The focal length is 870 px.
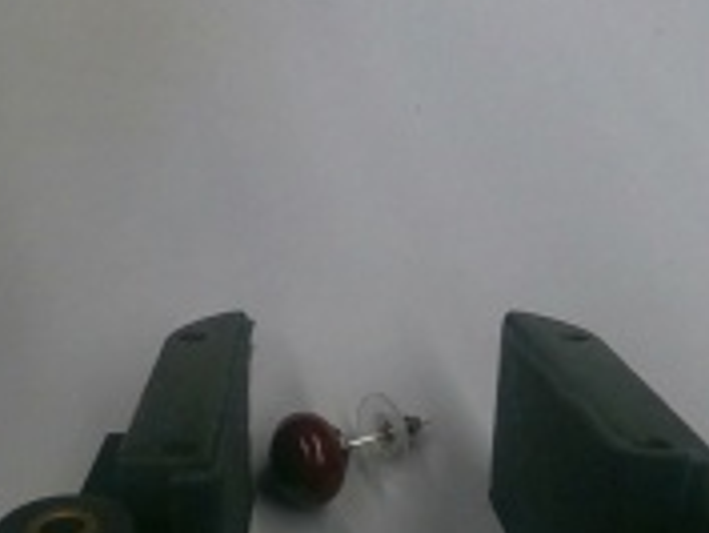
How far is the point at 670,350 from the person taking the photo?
0.126m

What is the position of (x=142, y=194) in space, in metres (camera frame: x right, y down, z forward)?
(-0.034, -0.011, 0.138)

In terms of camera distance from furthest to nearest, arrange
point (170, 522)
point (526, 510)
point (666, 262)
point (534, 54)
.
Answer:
point (534, 54) > point (666, 262) > point (526, 510) > point (170, 522)

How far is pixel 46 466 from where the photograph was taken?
0.359 ft

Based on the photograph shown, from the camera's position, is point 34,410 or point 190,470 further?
point 34,410

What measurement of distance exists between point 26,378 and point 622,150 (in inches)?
3.98

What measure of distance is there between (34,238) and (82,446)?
0.037m

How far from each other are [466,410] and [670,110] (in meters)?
0.070

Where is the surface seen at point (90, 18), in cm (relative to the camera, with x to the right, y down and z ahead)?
(-5.0, -4.6, 16.2)

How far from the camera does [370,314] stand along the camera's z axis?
12.7 cm

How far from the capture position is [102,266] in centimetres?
12.9

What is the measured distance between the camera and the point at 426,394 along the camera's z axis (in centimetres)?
12.0

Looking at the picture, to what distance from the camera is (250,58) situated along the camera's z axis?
0.158m

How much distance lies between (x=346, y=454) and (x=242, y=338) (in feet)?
0.073

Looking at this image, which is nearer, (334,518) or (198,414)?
(198,414)

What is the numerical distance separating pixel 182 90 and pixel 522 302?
0.227 ft

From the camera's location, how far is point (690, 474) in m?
0.069

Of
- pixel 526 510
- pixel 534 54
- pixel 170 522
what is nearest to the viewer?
pixel 170 522

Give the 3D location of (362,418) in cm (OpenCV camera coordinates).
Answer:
(0.1, 2.1, 11.7)

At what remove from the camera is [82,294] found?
126 millimetres

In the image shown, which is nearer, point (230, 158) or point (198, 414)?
point (198, 414)

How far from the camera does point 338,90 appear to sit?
0.154 metres

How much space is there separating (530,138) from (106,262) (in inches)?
2.86
